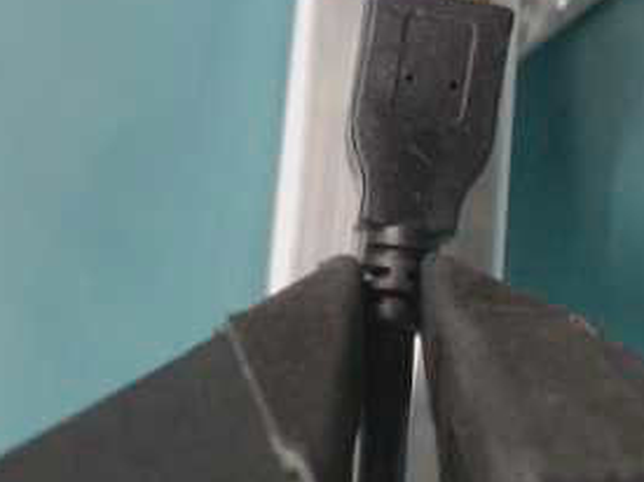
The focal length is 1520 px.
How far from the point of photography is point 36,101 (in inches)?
8.69

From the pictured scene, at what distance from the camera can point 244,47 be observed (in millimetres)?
224

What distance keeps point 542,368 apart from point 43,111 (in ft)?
0.422

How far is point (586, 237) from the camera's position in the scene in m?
0.220

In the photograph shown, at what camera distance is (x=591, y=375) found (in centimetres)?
10.5

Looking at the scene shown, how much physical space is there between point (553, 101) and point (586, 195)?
0.049ft

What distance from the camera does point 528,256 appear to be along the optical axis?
219 mm

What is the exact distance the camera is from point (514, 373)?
0.107 m

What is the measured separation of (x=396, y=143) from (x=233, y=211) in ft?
0.210

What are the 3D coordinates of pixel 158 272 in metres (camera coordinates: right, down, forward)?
(-0.023, 0.004, 0.215)

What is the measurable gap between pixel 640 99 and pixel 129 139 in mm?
75

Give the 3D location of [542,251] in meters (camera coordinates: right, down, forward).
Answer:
(0.032, 0.002, 0.219)

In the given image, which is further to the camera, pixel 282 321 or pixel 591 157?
pixel 591 157

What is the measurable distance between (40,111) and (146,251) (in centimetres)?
2.6

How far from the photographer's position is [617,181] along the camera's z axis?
8.75 inches

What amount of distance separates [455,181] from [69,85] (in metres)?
0.083

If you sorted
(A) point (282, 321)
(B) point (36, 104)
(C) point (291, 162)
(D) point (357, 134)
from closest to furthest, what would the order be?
(A) point (282, 321)
(D) point (357, 134)
(C) point (291, 162)
(B) point (36, 104)

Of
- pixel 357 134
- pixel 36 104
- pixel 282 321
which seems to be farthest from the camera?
pixel 36 104

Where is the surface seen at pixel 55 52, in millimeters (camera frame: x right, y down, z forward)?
(-39, -27, 223)

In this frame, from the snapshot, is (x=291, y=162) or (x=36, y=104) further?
(x=36, y=104)

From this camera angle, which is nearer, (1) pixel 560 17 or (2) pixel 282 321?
(2) pixel 282 321

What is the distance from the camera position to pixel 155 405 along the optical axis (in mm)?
98

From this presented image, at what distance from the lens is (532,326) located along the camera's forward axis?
0.397 ft
